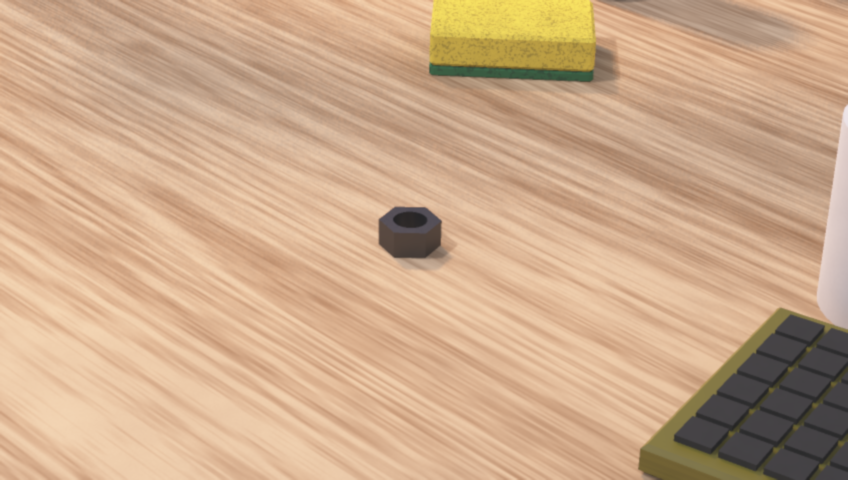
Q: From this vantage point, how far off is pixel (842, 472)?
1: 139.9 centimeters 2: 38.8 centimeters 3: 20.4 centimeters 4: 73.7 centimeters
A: 4
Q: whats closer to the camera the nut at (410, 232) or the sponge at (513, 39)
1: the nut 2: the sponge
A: 1
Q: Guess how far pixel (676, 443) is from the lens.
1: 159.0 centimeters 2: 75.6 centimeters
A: 2
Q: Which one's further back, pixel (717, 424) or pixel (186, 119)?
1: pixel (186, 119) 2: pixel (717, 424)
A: 1
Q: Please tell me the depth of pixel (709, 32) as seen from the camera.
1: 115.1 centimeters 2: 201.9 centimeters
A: 1
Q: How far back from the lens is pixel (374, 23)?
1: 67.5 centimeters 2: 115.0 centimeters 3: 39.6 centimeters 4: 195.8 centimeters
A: 2
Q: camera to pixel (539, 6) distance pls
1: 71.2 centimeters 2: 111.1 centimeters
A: 2
